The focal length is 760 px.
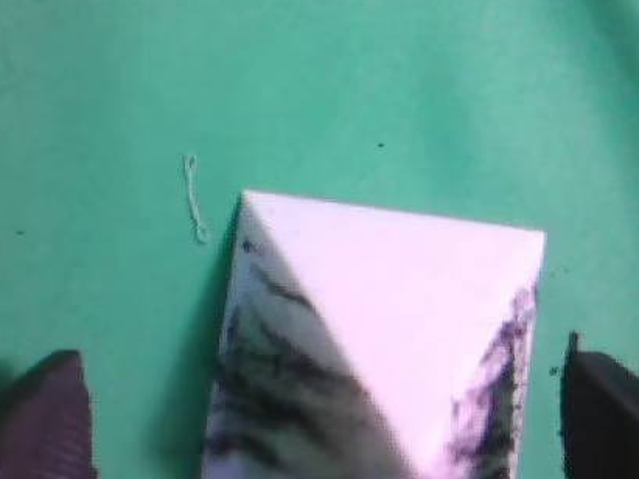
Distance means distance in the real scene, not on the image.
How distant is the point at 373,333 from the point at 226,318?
3.5 cm

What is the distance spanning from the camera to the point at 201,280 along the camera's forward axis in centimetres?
14.9

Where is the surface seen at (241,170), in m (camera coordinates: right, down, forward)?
(-0.015, -0.014, 0.149)

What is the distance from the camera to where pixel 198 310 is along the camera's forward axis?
0.491 feet

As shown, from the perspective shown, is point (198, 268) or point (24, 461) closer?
point (24, 461)

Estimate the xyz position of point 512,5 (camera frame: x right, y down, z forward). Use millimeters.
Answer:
(39, -47, 152)

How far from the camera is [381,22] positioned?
14.9 centimetres

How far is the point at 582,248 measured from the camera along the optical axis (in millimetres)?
154

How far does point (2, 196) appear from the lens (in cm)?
14.8

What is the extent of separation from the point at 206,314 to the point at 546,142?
0.076 meters

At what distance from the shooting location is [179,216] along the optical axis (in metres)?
0.149

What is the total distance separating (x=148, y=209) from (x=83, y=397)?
0.047m

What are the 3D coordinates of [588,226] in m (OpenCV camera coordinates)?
(0.054, -0.003, 0.154)

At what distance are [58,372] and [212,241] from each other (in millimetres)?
49

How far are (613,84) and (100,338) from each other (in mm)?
114

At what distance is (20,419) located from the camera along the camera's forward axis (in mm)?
94

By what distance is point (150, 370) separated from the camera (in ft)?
0.492

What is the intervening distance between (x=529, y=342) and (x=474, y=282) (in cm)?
2.6

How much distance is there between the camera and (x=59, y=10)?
0.148 meters

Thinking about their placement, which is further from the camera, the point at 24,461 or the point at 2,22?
the point at 2,22
